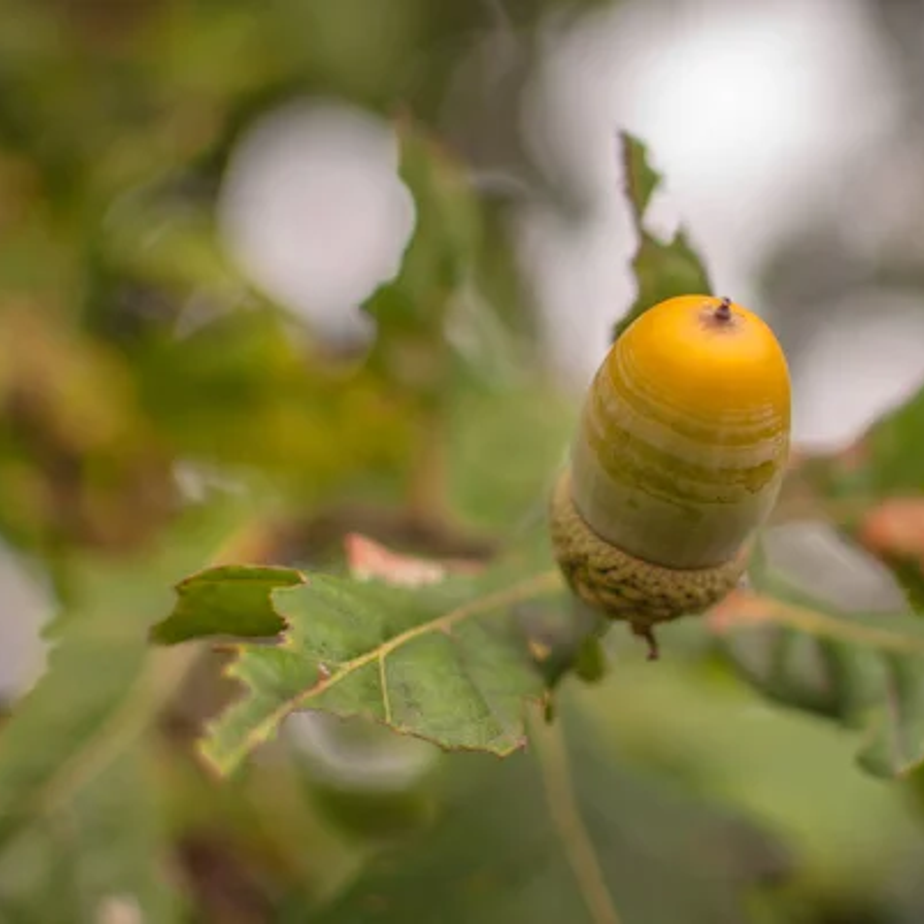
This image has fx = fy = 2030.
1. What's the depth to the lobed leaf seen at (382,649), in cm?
16.0
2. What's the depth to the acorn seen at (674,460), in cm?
15.9
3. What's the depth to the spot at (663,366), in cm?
15.7
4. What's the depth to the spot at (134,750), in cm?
22.9
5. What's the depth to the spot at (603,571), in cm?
17.2
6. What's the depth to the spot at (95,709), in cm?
23.0
